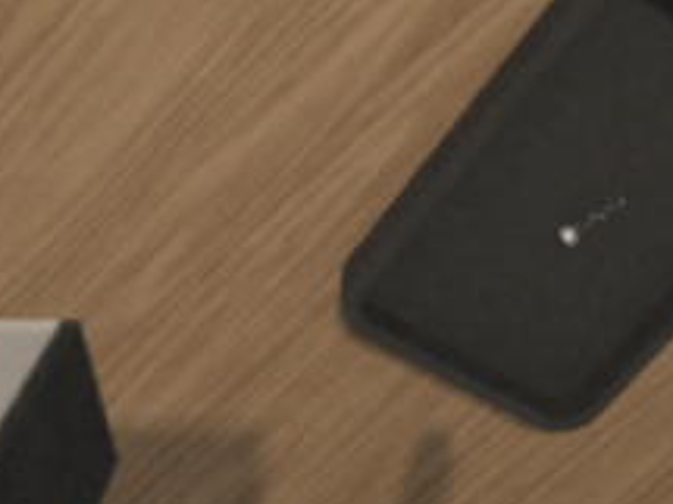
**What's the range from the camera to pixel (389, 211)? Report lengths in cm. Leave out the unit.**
43.6

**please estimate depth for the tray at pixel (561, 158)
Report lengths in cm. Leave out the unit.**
42.6

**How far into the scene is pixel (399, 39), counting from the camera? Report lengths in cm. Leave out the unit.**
40.1

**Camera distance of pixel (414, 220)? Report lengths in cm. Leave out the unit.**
42.0

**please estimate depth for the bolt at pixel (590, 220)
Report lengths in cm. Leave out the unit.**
43.5

